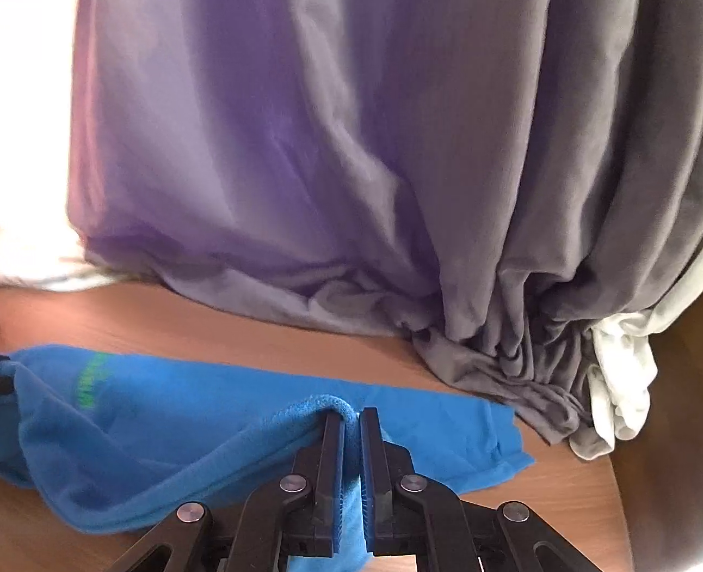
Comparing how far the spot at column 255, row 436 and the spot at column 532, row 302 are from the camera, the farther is the spot at column 532, row 302.
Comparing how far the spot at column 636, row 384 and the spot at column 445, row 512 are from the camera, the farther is the spot at column 636, row 384.
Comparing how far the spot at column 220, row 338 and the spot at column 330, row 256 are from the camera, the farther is the spot at column 330, row 256.
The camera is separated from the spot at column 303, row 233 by 15.3 inches.
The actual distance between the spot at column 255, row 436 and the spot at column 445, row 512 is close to 3.2 inches.
